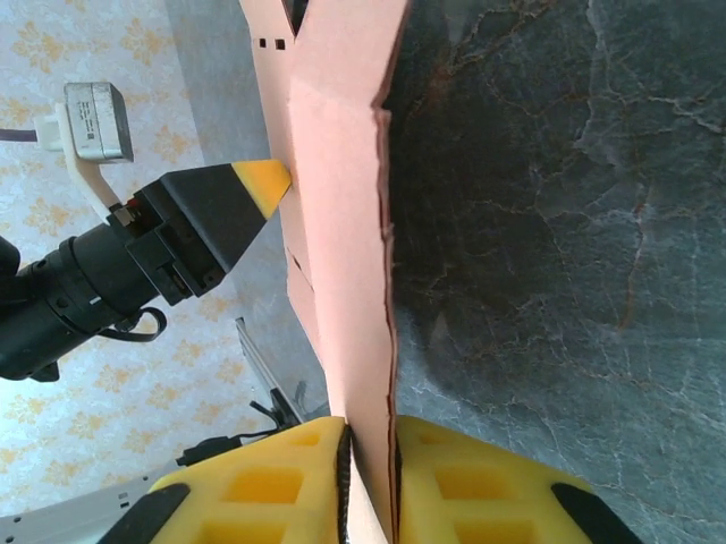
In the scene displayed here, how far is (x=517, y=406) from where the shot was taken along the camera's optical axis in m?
0.173

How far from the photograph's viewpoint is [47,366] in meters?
0.283

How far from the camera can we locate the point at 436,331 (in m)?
0.211

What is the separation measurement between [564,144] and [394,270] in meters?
0.120

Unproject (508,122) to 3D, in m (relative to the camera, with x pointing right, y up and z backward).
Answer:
(0.044, 0.045, -0.137)

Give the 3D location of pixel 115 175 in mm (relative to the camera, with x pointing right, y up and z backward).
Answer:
(-368, 136, -641)

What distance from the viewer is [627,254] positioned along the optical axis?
0.115 meters

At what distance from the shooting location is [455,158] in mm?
163

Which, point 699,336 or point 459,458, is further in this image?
point 699,336

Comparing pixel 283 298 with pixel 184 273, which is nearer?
pixel 184 273

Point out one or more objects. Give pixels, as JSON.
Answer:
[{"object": "card", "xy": [340, 227]}]

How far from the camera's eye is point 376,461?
3.09 inches

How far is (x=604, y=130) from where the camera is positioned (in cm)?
11.1

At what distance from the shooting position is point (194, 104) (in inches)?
22.62

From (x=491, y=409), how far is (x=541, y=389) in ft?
0.119

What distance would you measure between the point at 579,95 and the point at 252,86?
291 millimetres

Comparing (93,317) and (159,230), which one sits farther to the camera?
(93,317)

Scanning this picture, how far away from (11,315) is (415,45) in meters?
0.259
